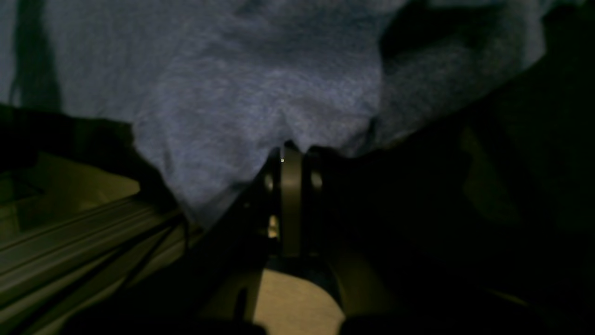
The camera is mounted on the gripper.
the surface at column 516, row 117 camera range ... 3.7 in
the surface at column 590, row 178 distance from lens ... 3.6 in
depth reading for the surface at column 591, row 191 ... 3.7 in
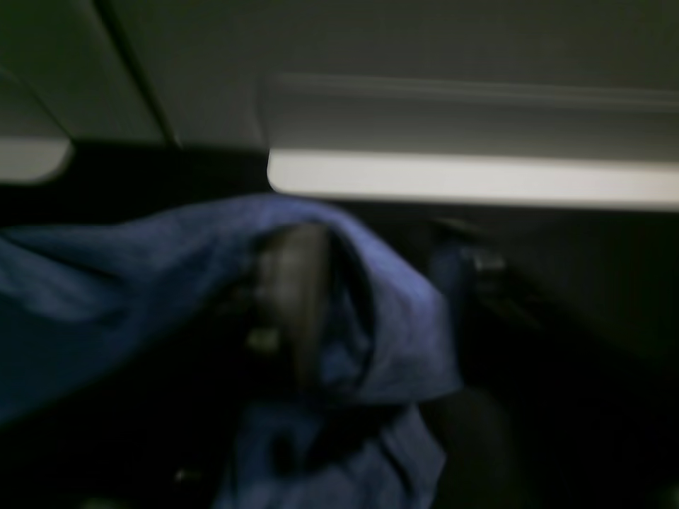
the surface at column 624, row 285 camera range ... 14.1 in
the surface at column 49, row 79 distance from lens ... 13.8 in
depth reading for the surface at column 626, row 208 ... 15.7 in
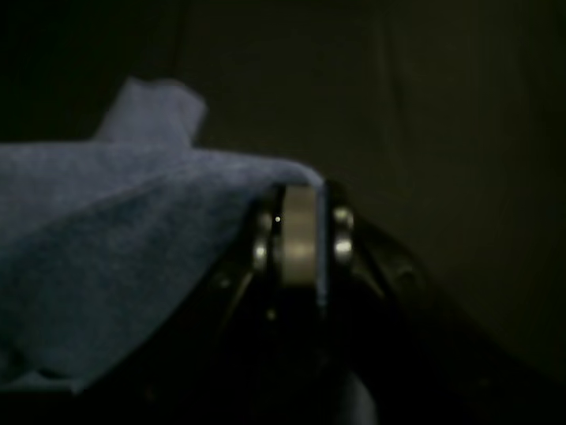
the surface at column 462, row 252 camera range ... 13.7 in
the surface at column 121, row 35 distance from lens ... 16.2 in
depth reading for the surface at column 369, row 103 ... 16.3 in
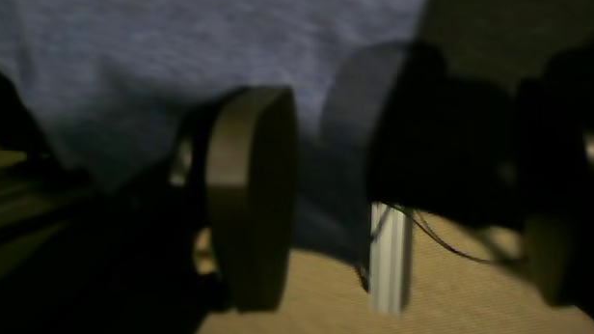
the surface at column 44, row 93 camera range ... 6.4 in
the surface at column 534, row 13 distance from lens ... 4.7 in
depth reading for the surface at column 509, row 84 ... 5.0 in
